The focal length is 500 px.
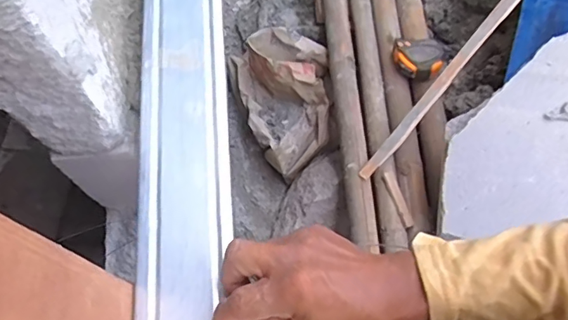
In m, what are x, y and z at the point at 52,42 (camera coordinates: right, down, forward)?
(-0.146, -0.074, 0.315)

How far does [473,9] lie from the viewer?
1047mm

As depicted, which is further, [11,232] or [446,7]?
[446,7]

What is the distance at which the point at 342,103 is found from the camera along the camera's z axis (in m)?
0.930

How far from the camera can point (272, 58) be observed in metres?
1.032

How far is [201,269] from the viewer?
361 millimetres

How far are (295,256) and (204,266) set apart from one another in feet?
0.261

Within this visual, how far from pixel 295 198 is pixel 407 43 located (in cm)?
36.7

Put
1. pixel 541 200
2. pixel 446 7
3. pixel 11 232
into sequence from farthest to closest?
pixel 446 7
pixel 541 200
pixel 11 232

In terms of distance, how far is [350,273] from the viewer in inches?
12.67

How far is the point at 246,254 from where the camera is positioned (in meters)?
0.324

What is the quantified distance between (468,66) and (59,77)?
2.969 ft

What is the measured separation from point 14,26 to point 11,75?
0.055 m

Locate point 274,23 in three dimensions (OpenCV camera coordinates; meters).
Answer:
(-0.021, -0.307, 1.117)

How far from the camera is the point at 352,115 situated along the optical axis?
3.011 ft

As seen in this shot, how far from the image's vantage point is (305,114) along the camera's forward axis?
1034mm

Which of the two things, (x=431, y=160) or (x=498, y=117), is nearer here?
(x=498, y=117)

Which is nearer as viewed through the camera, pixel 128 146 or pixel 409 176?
pixel 128 146

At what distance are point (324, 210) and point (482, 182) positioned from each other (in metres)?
0.286

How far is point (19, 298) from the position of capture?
8.37 inches

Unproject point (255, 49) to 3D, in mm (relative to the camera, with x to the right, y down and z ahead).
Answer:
(-58, -225, 1015)

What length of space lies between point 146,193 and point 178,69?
4.44 inches

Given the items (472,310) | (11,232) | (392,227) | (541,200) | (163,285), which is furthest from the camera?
(392,227)
